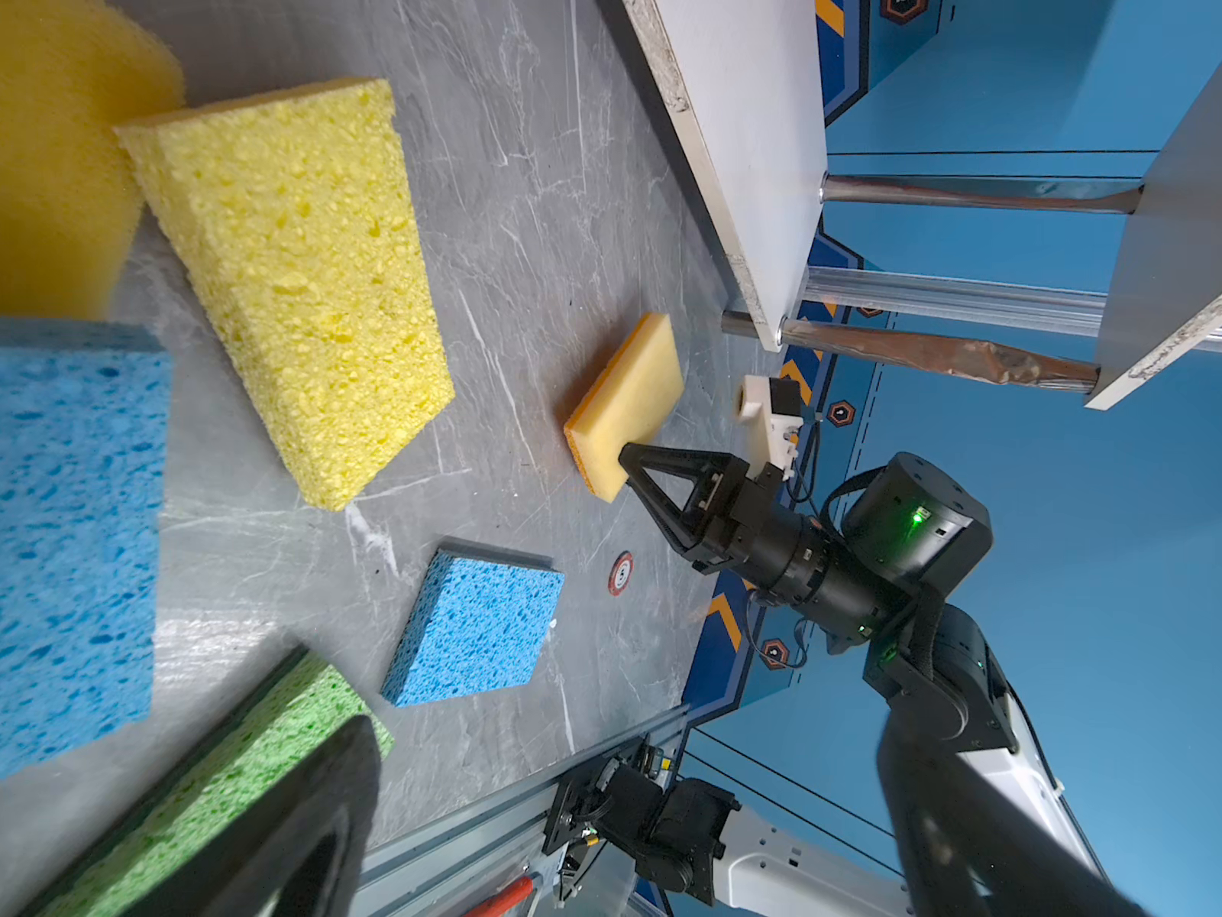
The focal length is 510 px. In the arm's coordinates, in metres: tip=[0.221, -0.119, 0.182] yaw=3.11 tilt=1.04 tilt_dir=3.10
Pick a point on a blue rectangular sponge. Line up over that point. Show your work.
Blue rectangular sponge: at (40, 399)
Where the gripper would land: (175, 485)
Offset right in the image ≈ -0.028 m
Offset up in the image ≈ 0.048 m
Image right, in the arm's axes = (cos(yaw), sin(yaw)) = (cos(3.11), sin(3.11)) = (-1.000, 0.032)
Image up, in the arm's axes = (-sin(yaw), cos(yaw)) = (-0.032, -1.000)
Move = offset right · image right + offset up · image up = -0.028 · (-1.000, 0.032) + 0.048 · (-0.032, -1.000) = (0.026, -0.049) m
Goal = tip + move = (0.221, -0.119) + (0.026, -0.049) = (0.247, -0.168) m
Length of the move = √(0.026² + (-0.049)²) = 0.055 m
Already lined up (within 0.02 m)? 0.055 ≥ 0.02, so no
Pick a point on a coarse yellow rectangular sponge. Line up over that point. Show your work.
Coarse yellow rectangular sponge: at (631, 399)
Where the gripper would land: (175, 485)
Offset right in the image ≈ 0.242 m
Offset up in the image ≈ -0.048 m (measured in the arm's xy plane; from this camera angle, the point appears above the landing spot)
Image right, in the arm's axes = (cos(yaw), sin(yaw)) = (cos(3.11), sin(3.11)) = (-1.000, 0.032)
Image up, in the arm's axes = (-sin(yaw), cos(yaw)) = (-0.032, -1.000)
Move = offset right · image right + offset up · image up = 0.242 · (-1.000, 0.032) + (-0.048) · (-0.032, -1.000) = (-0.240, 0.056) m
Goal = tip + move = (0.221, -0.119) + (-0.240, 0.056) = (-0.019, -0.063) m
Length of the move = √((-0.240)² + 0.056²) = 0.246 m
Already lined up (within 0.02 m)? 0.246 ≥ 0.02, so no
